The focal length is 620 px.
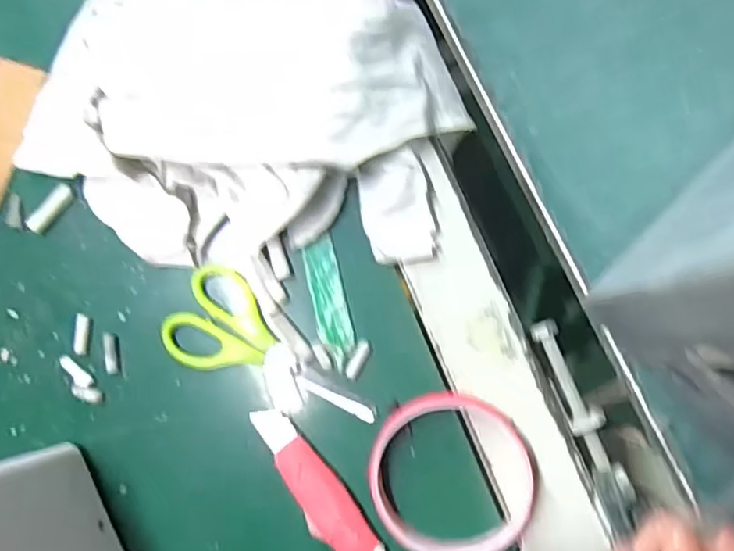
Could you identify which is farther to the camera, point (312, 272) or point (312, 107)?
point (312, 272)

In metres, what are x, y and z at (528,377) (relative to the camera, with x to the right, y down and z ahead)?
(0.089, 0.056, 0.346)

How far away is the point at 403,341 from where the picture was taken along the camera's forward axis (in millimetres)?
360

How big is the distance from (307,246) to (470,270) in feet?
0.313

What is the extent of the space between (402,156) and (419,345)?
4.24 inches

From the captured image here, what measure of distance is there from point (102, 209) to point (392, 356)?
0.192 m

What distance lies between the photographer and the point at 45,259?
38.8 centimetres

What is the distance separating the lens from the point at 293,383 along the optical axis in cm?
36.3

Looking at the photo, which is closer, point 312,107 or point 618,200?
point 312,107

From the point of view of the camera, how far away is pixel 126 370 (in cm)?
37.6

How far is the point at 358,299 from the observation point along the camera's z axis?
0.363m

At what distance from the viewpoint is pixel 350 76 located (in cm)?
32.8

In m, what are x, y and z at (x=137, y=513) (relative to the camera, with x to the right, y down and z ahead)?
(-0.132, 0.136, 0.363)

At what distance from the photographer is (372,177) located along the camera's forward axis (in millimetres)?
355

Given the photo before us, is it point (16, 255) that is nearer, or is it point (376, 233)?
point (376, 233)

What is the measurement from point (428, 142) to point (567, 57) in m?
0.107

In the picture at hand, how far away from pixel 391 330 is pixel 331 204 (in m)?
0.082

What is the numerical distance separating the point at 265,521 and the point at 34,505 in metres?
0.120

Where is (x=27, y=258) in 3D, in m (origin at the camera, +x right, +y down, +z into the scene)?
(-0.212, -0.011, 0.390)

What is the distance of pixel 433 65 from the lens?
1.220 feet

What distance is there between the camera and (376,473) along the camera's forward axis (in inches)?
13.21
